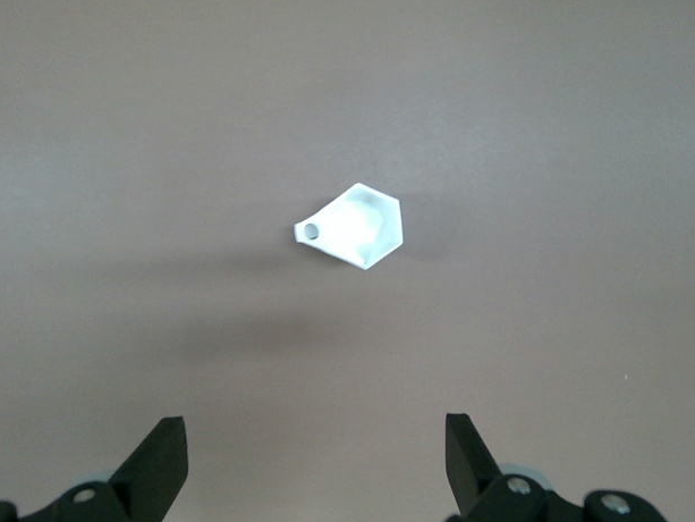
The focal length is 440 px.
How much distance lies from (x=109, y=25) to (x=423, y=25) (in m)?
0.38

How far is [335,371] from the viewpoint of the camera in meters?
0.57

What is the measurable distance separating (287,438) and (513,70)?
0.55 meters

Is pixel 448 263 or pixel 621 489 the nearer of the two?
pixel 448 263

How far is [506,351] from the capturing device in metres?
0.57

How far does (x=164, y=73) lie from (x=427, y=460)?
1.963 ft

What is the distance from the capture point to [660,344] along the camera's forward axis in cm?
56.7

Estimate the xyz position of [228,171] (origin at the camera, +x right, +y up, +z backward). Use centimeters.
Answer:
(-14.7, 11.0, -54.2)

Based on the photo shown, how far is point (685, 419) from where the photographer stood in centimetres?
58.0

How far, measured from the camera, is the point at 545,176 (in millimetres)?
542

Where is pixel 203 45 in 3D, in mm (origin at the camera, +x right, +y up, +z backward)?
(-173, 258, -524)

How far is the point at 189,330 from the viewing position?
1.859 feet

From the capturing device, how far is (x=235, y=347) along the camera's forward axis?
0.57 metres

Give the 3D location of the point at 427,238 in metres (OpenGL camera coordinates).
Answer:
(0.101, 0.028, -0.552)

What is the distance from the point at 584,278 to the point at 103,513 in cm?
58.3

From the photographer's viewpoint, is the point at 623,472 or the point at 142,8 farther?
the point at 623,472

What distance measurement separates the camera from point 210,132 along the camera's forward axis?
53.6cm

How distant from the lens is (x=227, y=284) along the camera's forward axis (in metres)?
0.56

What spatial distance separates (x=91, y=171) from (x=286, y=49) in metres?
0.28

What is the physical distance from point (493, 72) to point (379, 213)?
8.65 inches
